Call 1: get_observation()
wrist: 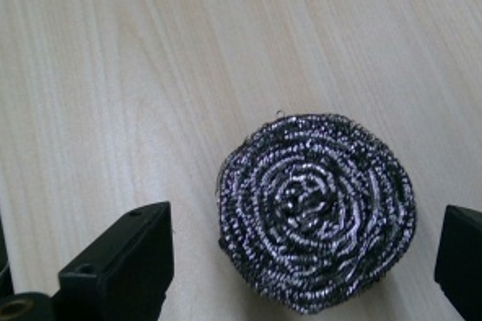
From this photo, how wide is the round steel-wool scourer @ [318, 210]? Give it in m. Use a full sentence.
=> To fit around the round steel-wool scourer @ [318, 210], the fingers should spread 0.054 m.
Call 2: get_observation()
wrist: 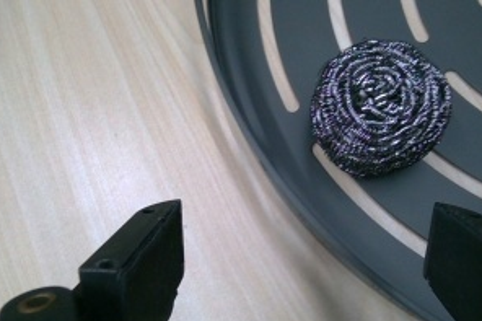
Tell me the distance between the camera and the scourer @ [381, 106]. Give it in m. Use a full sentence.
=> The distance from the camera to the scourer @ [381, 106] is 0.144 m.
